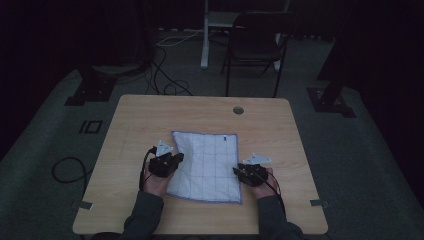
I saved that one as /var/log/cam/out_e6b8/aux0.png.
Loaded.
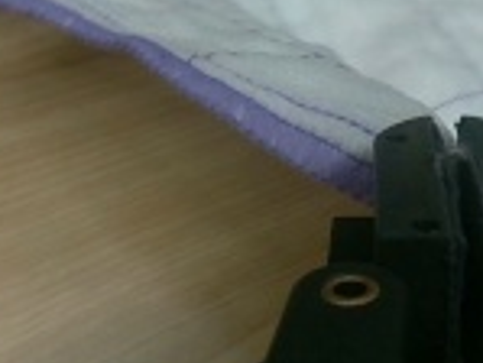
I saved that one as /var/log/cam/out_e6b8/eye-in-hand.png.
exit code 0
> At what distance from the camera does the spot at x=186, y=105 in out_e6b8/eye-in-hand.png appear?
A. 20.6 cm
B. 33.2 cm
A
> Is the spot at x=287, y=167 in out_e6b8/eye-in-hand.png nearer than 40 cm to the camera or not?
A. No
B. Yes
B
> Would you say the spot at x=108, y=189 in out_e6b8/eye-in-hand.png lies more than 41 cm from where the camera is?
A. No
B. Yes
A
